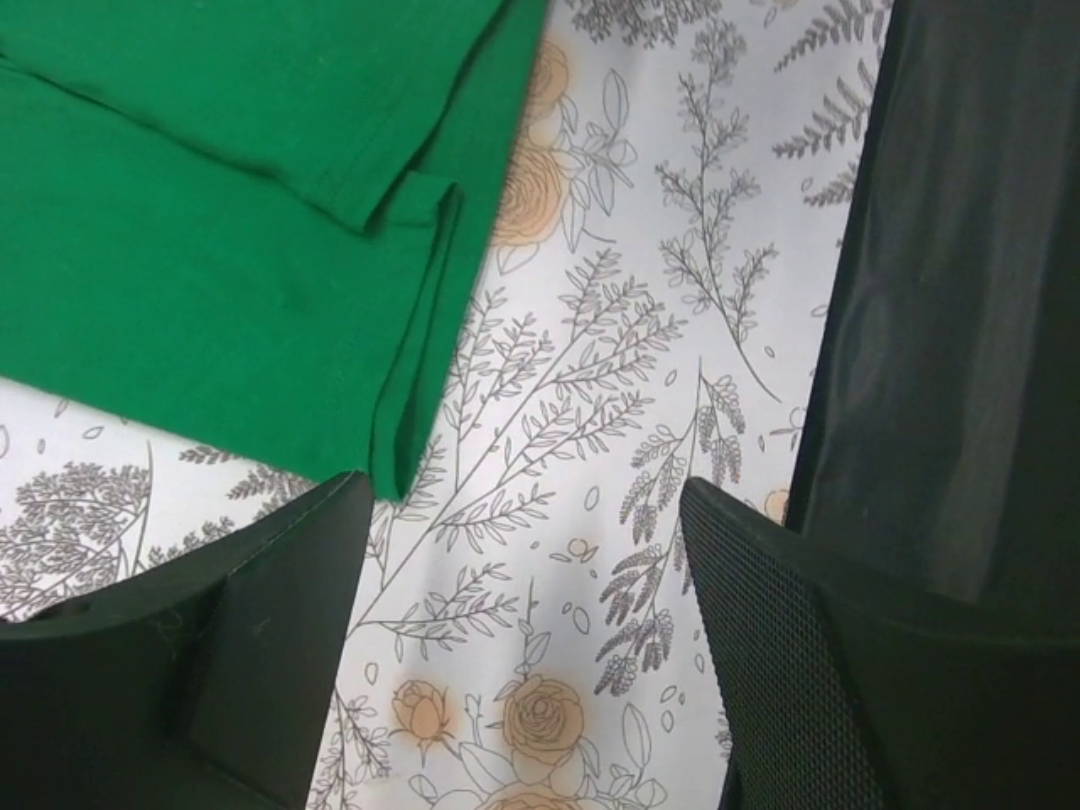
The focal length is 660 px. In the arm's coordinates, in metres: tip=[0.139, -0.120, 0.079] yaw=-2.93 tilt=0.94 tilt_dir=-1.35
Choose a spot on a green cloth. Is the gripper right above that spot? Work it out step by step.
Green cloth: at (248, 186)
Where the gripper would land: (524, 479)
Offset right in the image ≈ -0.093 m
Offset up in the image ≈ 0.097 m
Image right, in the arm's axes = (cos(yaw), sin(yaw)) = (cos(-2.93), sin(-2.93)) = (-0.978, -0.210)
Image up, in the arm's axes = (-sin(yaw), cos(yaw)) = (0.210, -0.978)
Move = offset right * image right + offset up * image up = -0.093 * (-0.978, -0.210) + 0.097 * (0.210, -0.978) = (0.111, -0.075) m
Goal = tip + move = (0.139, -0.120) + (0.111, -0.075) = (0.250, -0.195) m
Length of the move = sqrt(0.111^2 + (-0.075)^2) = 0.134 m
Lined up (within 0.02 m)? 0.134 >= 0.02, so no
